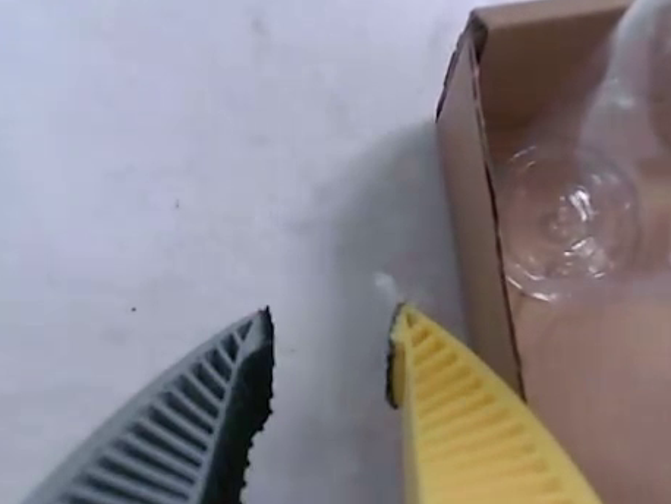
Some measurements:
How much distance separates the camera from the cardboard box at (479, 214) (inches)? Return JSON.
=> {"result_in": 4.6}
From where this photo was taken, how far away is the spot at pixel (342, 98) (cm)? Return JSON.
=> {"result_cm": 15.6}
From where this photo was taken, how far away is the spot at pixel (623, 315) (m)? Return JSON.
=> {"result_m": 0.150}
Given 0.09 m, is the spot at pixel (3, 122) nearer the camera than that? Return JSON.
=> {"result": false}
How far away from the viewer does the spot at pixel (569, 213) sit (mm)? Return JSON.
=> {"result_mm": 151}
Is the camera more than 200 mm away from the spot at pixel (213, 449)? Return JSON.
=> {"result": false}
